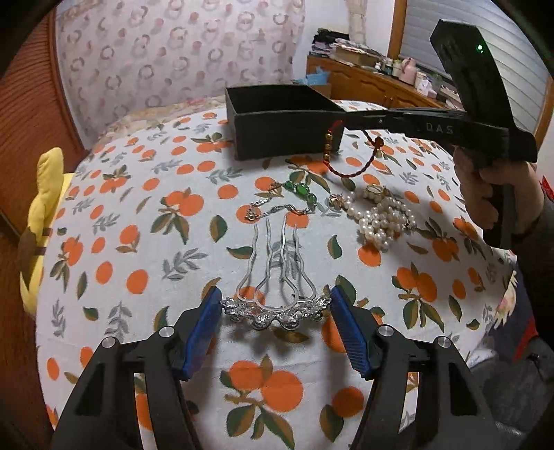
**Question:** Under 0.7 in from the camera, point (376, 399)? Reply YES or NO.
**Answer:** NO

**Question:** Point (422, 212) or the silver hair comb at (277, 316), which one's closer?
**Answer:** the silver hair comb at (277, 316)

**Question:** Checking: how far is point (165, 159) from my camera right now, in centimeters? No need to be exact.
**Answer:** about 23 cm

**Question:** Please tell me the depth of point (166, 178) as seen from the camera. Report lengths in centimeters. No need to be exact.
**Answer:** about 21 cm

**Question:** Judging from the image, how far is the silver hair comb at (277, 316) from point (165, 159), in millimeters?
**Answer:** about 230 mm

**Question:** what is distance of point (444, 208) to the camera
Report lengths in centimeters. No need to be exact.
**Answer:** about 21 cm

